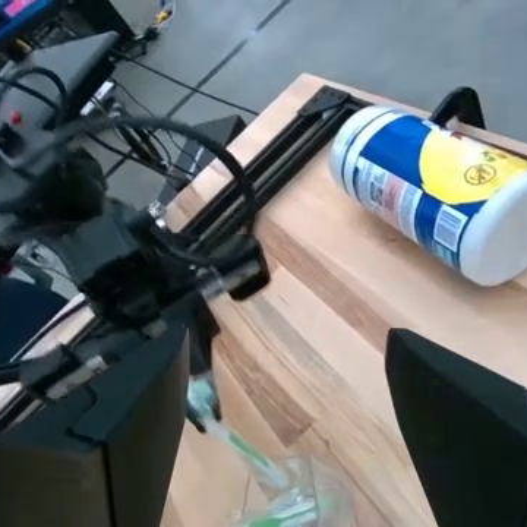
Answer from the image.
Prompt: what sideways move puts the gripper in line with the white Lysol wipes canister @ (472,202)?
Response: 17.1 cm to the right

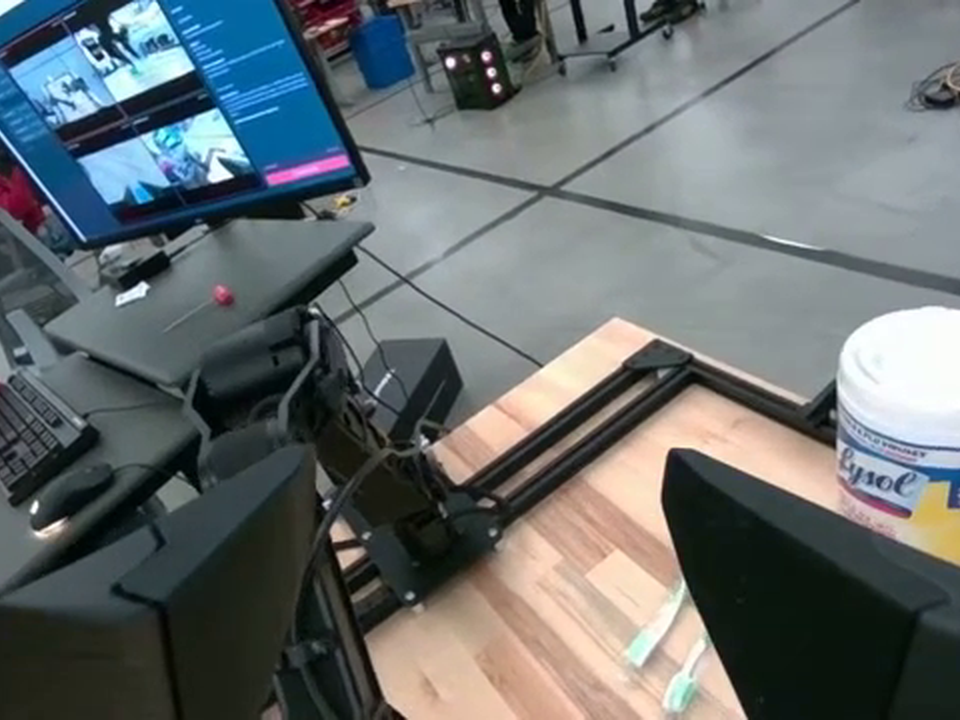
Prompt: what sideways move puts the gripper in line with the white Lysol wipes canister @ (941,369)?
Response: 31.4 cm to the right

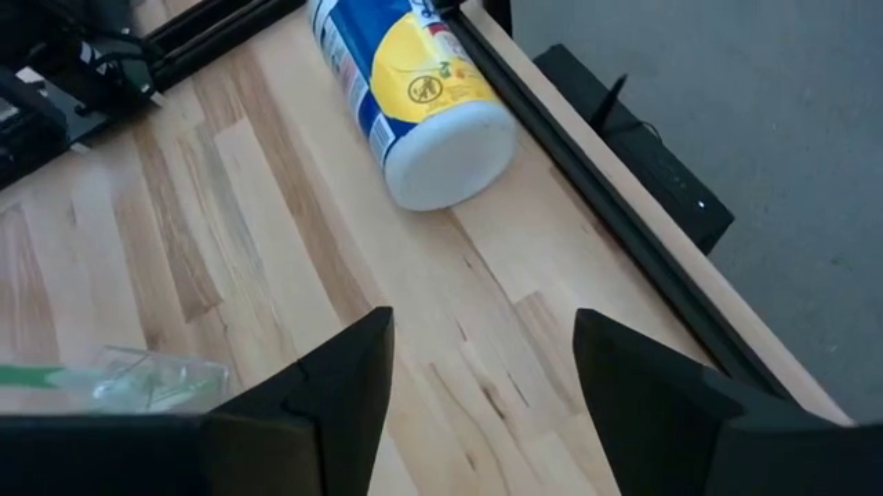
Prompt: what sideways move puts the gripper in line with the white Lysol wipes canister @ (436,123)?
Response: 1.5 cm to the left

